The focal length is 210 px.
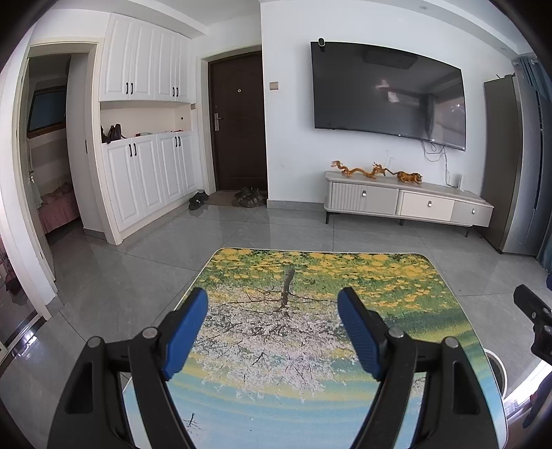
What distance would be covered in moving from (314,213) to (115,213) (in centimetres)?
191.1

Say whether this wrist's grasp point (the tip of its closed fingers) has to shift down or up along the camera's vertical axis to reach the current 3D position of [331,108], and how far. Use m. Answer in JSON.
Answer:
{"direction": "up", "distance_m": 1.119}

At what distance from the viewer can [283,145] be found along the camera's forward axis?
191.2 centimetres

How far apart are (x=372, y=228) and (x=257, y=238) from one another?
39.16 inches

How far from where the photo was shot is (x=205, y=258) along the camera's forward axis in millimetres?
1392

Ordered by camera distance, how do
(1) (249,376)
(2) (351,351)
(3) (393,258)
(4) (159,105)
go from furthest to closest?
(4) (159,105) > (3) (393,258) > (2) (351,351) > (1) (249,376)

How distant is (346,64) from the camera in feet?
4.45

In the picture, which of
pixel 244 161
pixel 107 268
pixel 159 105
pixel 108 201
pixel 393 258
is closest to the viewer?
pixel 393 258

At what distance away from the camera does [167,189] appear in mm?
2189

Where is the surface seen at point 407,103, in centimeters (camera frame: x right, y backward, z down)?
(121.4, -135.2, -116.7)

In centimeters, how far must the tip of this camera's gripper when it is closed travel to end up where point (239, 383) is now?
21.0

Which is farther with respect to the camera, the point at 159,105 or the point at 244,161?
the point at 244,161

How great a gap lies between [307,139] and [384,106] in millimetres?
805

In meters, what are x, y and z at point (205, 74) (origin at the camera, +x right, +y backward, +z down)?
(-0.931, -2.208, -2.178)

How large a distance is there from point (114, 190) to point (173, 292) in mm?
1189

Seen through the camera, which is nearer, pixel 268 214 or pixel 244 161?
pixel 268 214

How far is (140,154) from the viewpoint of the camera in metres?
1.70

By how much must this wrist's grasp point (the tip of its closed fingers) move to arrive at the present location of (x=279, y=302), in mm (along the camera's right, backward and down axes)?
(12, -261, 97)

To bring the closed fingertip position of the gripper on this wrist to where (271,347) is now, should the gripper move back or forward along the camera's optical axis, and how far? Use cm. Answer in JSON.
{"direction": "forward", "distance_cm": 16.7}

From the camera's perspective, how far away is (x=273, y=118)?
1.83 m

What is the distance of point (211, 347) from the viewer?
29.4 centimetres

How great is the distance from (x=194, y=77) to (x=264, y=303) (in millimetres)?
3025

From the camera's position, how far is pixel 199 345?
0.976 ft

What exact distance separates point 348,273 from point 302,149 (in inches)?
65.76

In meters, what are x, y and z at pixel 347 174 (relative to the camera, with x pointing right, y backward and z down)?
(0.647, -1.718, -0.503)

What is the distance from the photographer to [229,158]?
9.029ft

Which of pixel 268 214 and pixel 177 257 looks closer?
pixel 177 257
